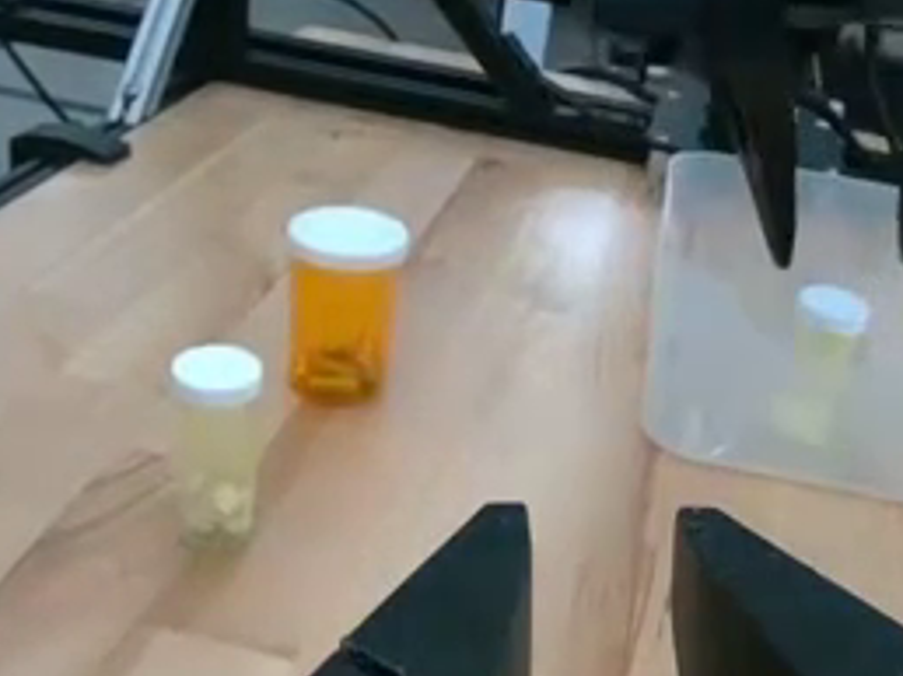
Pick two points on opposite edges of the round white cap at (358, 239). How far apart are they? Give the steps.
Actual span: about 4.3 cm
Edges: (292, 239), (407, 239)
Span in pixels = 407 - 292 = 115 px
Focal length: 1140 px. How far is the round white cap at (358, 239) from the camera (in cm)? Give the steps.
Depth = focal length * actual span / span in pixels = 1140 * 4.3 / 115 = 42.6 cm
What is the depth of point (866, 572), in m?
0.396
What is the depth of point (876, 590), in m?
0.389
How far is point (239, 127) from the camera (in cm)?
69.2
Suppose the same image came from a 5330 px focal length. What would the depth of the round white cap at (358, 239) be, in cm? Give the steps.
Depth = focal length * actual span / span in pixels = 5330 * 4.3 / 115 = 199.3 cm
